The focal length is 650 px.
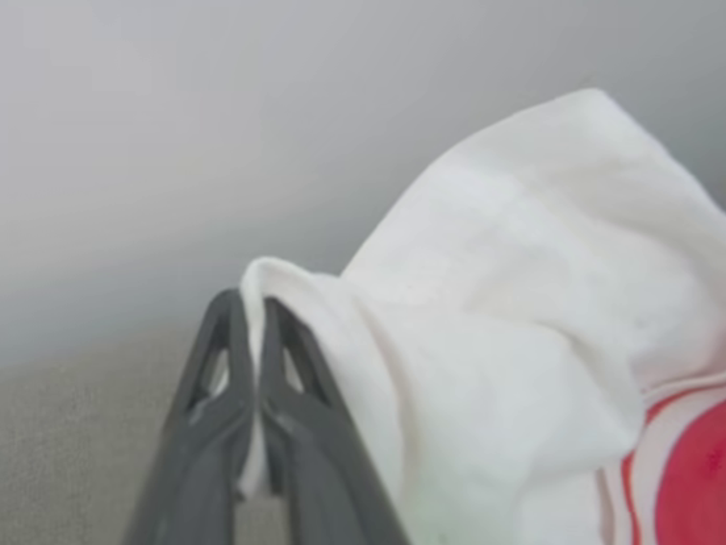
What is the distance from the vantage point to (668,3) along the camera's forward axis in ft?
1.494

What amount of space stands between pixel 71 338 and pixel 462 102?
360 millimetres

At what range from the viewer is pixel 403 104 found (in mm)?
448

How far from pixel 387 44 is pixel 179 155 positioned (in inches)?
6.07

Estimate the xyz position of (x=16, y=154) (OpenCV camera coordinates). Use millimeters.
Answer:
(-219, -73, 376)

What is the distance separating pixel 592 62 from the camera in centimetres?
47.5

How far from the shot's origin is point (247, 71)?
1.271 feet

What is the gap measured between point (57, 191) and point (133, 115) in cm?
8.0

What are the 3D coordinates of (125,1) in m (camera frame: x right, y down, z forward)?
(-0.130, -0.149, 0.329)

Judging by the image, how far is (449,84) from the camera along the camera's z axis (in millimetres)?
447

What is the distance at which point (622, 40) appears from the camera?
1.533 ft

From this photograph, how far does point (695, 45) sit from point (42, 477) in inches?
20.77

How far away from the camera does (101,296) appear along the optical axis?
0.491 metres

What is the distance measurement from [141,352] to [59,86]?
0.566ft

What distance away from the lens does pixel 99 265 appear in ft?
1.526

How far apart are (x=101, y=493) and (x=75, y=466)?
2.4 centimetres

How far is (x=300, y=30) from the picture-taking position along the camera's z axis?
1.242ft

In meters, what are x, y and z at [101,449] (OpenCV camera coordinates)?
(-0.148, 0.102, 0.359)
